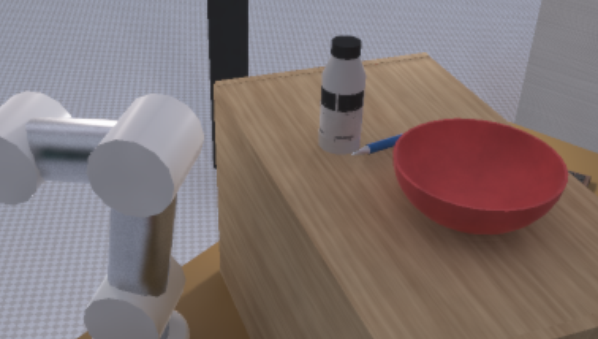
The point at [192, 287] closer than the bottle at [342, 97]? (Y/N) N
What depth would a depth sensor at the camera report for the point at [152, 124]? The depth is 760mm.
need distance the bowl at [478, 175] to the bottle at [342, 97] That's roughly 157mm.
What's the depth of the point at [246, 327] in this frame? Somewhere near 1002mm.
Next: the point at [345, 325] or the bowl at [478, 175], which is closer to the camera? The point at [345, 325] is closer.
How far from the point at [246, 327] is the point at [152, 124]? It comes to 358mm.
I'm trying to figure out if the point at [122, 152] or the point at [143, 312] is closer to the camera. Which? I'd say the point at [122, 152].
what is distance of the point at [361, 238] to the camera The point at [361, 238] sits about 689mm away.
